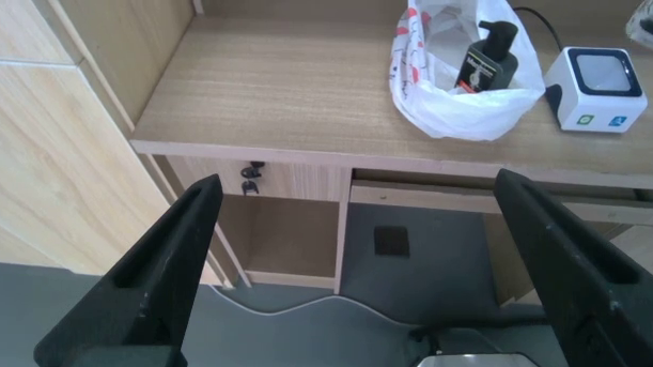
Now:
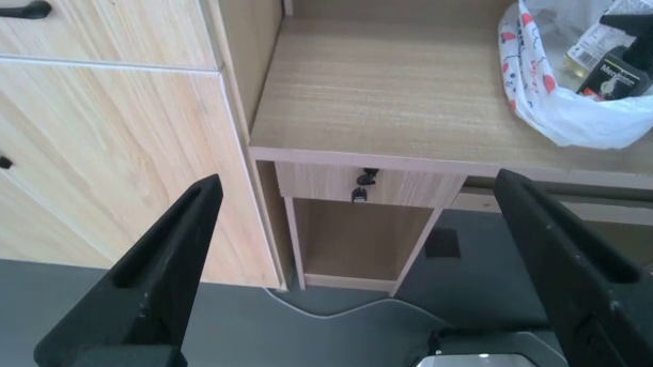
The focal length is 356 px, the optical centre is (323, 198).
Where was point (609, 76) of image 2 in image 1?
[474, 68]
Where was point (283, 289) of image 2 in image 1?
[229, 286]
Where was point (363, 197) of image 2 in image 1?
[254, 190]
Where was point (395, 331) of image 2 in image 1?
[338, 328]
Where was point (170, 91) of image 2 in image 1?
[38, 85]
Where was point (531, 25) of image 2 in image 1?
[413, 19]
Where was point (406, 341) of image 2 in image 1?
[348, 338]
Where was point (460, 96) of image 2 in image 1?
[348, 91]
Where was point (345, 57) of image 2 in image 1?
[245, 54]
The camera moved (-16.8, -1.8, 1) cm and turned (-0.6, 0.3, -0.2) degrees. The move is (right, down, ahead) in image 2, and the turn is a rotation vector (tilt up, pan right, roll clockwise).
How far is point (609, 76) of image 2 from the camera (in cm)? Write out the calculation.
In image 1: (474, 68)
Lens distortion: small
Corrected for the turn = (474, 68) rotated by (0.6, -0.3, 0.2) degrees = (473, 65)
Shift in x = 473 - 609 = -136 px
Pixels from centre = 473 - 323 = 150 px
Depth = (focal length * move right - pixels from centre * move ahead) / shift = (356 * (-16.8) - 150 * 1) / (-136) = (-5980.8 - 150) / (-136) = -6130.8 / (-136) = 45.1 cm
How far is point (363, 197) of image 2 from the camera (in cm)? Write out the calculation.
In image 1: (254, 190)
Lens distortion: small
Corrected for the turn = (254, 190) rotated by (0.6, -0.3, 0.2) degrees = (252, 186)
Shift in x = 252 - 363 = -111 px
Pixels from centre = 252 - 323 = -71 px
Depth = (focal length * move right - pixels from centre * move ahead) / shift = (356 * (-16.8) - (-71) * 1) / (-111) = (-5980.8 - (-71)) / (-111) = -5909.8 / (-111) = 53.2 cm
